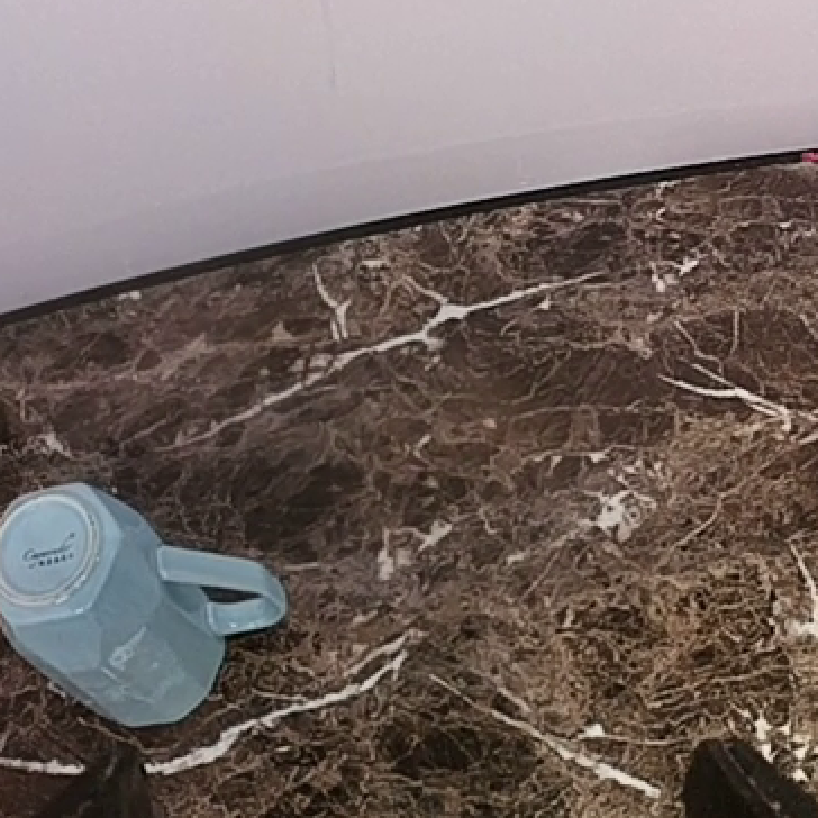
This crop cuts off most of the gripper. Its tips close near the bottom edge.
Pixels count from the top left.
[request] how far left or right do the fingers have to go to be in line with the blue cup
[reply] 4.4 inches left.
